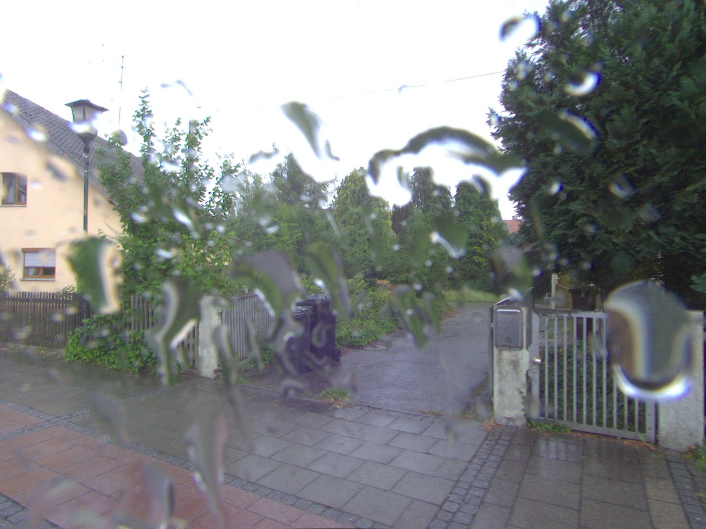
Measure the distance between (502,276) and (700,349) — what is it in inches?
1044

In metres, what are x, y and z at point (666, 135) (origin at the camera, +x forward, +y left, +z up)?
(3.56, -2.49, 0.98)

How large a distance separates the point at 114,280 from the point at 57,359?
5.43 feet

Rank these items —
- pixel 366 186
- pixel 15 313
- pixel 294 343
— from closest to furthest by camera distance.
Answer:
pixel 294 343 < pixel 15 313 < pixel 366 186

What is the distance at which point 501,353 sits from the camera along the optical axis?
23.2 feet

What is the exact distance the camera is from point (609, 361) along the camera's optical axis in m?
5.85

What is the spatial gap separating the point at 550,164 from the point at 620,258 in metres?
1.06

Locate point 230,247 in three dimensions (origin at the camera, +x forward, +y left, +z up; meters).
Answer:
(6.72, 1.92, 0.25)

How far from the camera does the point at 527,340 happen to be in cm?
404

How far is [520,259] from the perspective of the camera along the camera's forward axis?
27864mm

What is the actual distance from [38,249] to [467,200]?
110 ft

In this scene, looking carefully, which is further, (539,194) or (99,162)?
(99,162)

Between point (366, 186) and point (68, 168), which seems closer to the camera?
point (68, 168)

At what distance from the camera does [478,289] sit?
3163 cm

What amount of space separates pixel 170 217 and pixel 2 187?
42.6ft

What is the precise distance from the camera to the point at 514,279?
30519 millimetres

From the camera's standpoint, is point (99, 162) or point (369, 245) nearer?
point (99, 162)

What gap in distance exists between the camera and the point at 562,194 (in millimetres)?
4128

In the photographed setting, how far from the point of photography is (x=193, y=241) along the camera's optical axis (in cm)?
713

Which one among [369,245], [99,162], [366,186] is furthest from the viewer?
[366,186]

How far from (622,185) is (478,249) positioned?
35639 mm

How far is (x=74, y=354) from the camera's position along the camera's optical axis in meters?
7.01

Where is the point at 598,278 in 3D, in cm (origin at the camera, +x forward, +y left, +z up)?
(476, -262, -15)
